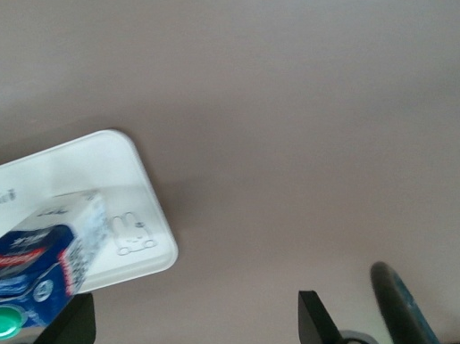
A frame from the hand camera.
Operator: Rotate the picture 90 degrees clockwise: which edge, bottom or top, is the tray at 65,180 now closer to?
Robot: Top
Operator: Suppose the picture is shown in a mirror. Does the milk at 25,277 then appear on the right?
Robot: Yes
